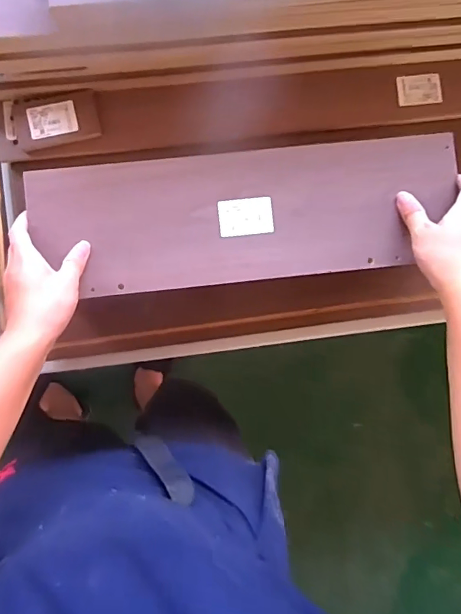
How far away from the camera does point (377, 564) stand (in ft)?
5.160

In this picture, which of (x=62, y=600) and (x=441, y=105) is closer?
(x=62, y=600)

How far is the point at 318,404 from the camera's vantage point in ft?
5.450

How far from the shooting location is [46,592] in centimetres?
30.6

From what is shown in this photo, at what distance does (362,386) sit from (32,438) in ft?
3.483

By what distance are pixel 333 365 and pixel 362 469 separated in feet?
1.029

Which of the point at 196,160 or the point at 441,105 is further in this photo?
the point at 441,105

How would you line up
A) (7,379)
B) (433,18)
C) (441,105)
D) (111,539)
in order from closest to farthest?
(111,539), (7,379), (433,18), (441,105)

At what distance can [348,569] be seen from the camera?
5.305 feet

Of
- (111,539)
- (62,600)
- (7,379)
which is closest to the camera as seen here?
(62,600)

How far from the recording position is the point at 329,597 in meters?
1.625

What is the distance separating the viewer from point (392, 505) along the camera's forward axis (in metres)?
1.562

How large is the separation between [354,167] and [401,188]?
5.7 cm

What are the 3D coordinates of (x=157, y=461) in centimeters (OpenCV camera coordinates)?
(-8.7, 16.6, 55.1)

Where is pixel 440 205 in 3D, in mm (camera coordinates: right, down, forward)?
(229, -120, 549)

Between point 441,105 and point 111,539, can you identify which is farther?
point 441,105

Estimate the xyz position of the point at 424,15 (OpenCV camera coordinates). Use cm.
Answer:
(21.0, -32.6, 50.6)

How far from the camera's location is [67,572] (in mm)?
324

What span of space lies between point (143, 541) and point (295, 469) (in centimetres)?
140.9

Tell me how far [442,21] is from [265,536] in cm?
59.4

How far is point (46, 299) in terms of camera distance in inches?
17.18

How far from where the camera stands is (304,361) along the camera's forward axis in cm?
165.9

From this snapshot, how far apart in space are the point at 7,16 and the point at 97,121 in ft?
0.552
